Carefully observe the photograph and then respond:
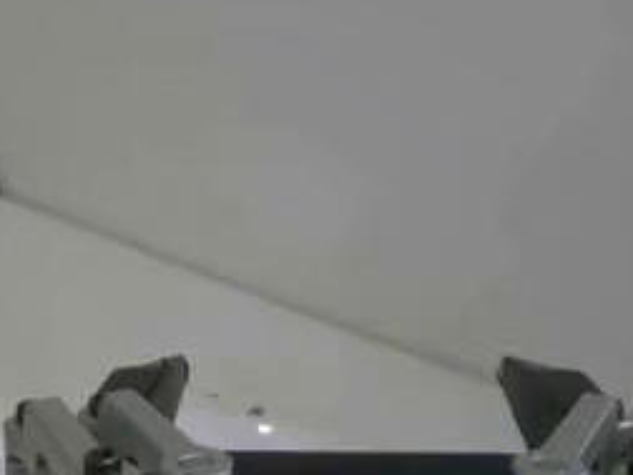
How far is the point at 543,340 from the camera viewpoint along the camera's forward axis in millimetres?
553

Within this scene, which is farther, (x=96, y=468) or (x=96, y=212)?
(x=96, y=212)

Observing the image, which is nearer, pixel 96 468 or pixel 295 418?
pixel 96 468

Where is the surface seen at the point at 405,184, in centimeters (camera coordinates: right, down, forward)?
(5.9, -3.6, 55.1)

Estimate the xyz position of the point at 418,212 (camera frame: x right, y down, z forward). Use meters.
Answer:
(0.068, -0.018, 0.554)

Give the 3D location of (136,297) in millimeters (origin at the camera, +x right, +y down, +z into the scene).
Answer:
(-118, 39, 542)

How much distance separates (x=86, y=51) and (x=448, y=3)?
0.27 meters

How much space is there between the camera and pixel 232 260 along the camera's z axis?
602 mm

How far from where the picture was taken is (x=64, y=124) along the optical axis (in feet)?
2.02

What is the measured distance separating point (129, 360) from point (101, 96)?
0.741ft

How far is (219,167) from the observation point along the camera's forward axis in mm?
587

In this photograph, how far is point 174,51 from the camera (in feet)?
1.89

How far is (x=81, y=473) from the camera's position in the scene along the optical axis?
0.486 ft

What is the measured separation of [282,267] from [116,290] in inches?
4.64

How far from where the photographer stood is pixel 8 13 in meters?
0.61

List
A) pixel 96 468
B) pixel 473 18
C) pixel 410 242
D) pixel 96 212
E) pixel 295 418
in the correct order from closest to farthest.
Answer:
pixel 96 468
pixel 295 418
pixel 473 18
pixel 410 242
pixel 96 212

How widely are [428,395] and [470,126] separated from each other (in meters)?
0.17

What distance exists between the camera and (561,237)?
20.93 inches

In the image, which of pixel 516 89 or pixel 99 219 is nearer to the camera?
pixel 516 89

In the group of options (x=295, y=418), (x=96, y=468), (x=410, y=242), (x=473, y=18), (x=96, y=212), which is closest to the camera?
(x=96, y=468)

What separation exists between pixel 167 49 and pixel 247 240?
0.15m

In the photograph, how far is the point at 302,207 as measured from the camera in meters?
0.58

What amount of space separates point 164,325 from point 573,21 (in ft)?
1.03
